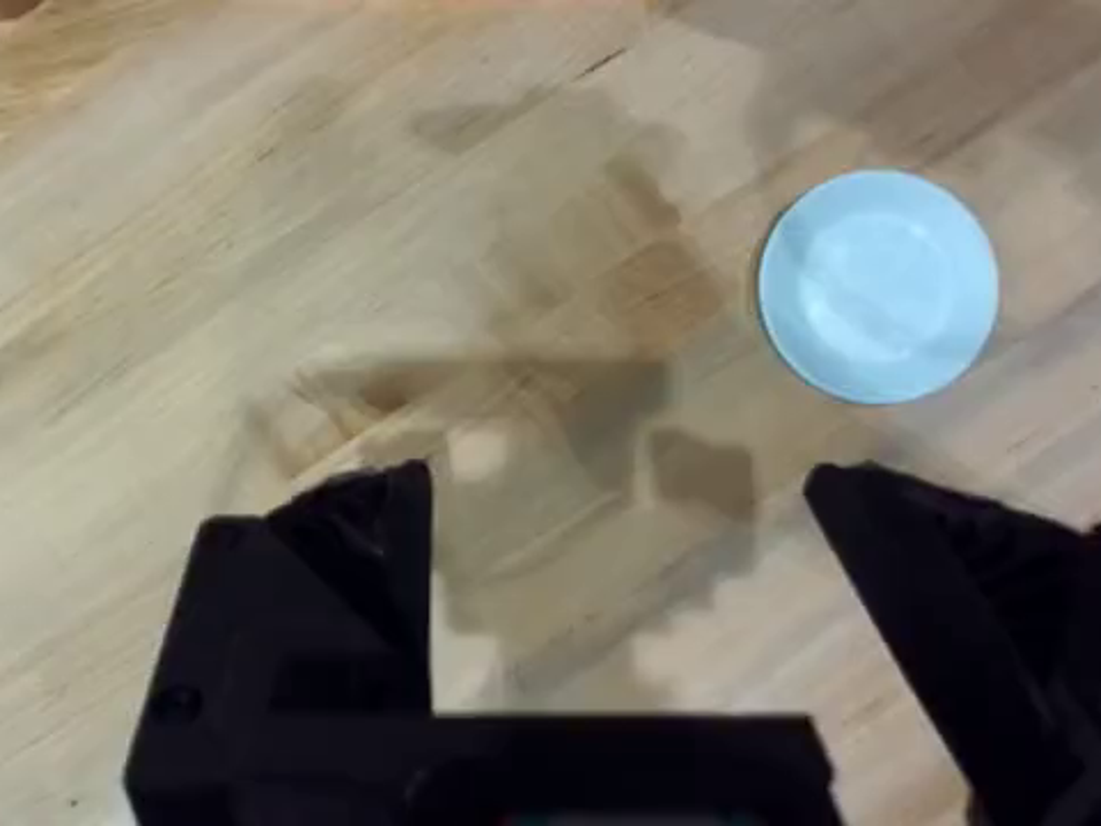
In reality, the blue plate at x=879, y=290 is 0.12 m wide.
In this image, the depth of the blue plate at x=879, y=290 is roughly 0.41 m.
